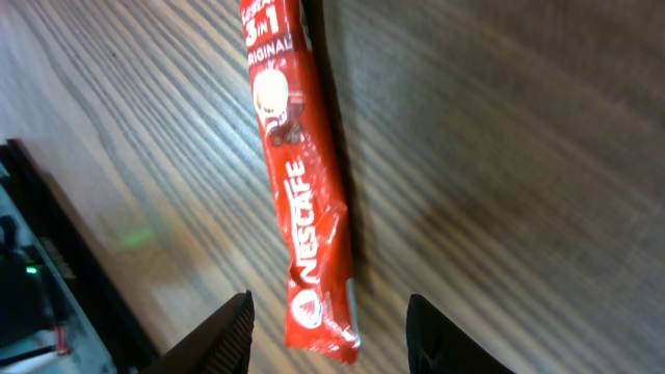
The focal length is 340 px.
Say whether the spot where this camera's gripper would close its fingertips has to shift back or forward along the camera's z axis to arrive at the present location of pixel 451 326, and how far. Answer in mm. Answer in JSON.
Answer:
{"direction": "back", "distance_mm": 23}

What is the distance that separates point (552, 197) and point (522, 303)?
0.114ft

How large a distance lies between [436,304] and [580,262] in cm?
4.6

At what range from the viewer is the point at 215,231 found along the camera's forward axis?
0.177 metres

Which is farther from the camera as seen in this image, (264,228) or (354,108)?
(264,228)

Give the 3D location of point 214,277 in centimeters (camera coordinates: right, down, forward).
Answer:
(-6.4, 5.1, 18.6)

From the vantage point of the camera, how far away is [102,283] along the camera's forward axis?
0.257 metres

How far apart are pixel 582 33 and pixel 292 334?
0.134 metres

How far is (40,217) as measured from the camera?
0.269 m

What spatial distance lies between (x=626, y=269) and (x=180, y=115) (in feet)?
0.613

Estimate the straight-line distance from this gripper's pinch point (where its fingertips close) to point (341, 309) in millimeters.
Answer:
29

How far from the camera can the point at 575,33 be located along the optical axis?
0.274ft

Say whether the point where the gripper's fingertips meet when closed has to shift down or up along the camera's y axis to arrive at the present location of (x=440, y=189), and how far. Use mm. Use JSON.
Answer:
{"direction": "up", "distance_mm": 34}

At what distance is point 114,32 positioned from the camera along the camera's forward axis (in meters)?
0.190

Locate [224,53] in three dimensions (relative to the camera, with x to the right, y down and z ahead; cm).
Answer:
(-4.6, -5.8, 14.8)

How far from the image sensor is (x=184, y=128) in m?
0.174

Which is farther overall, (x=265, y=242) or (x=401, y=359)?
(x=265, y=242)

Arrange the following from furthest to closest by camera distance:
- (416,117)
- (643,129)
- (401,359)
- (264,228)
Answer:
(264,228)
(401,359)
(416,117)
(643,129)

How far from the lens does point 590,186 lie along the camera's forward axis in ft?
0.289

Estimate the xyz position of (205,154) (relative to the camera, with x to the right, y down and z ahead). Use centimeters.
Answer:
(-6.2, -1.6, 16.9)

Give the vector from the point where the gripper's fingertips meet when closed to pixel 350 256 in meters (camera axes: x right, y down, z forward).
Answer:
(0.008, -0.009, 0.031)

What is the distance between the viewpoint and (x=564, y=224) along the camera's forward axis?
93mm

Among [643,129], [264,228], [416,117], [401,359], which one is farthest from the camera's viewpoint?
[264,228]

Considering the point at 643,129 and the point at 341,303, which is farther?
the point at 341,303

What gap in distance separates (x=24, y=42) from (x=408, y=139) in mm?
312

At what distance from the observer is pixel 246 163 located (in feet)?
0.507
